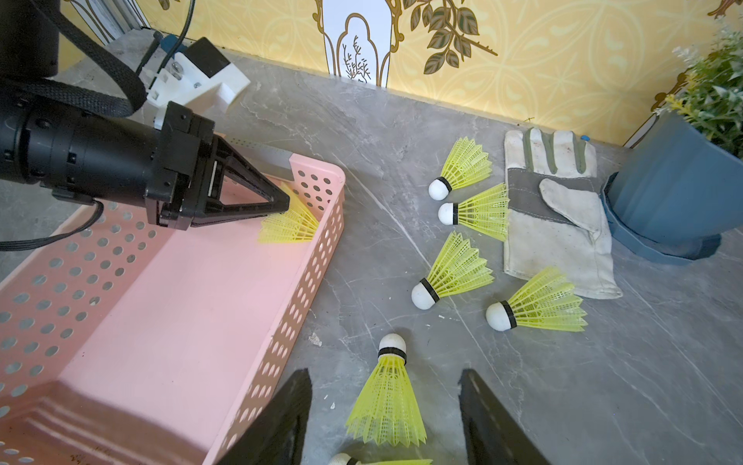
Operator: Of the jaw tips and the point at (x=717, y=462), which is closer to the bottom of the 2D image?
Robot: The point at (x=717, y=462) is closer to the bottom edge than the jaw tips.
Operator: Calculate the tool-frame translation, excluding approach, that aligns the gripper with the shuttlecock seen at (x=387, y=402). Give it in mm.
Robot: It's 5 mm right and 129 mm down in the gripper's frame.
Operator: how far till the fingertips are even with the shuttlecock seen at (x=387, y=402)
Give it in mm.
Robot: 77 mm ahead.
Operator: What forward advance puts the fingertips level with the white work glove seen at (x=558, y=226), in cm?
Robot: Around 25.1 cm to go.
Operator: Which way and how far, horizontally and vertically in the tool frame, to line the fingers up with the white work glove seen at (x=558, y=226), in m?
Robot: Go 0.231 m right and 0.056 m down.
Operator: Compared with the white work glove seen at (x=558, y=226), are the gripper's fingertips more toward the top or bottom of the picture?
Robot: The gripper's fingertips are closer to the bottom edge than the white work glove seen at (x=558, y=226).
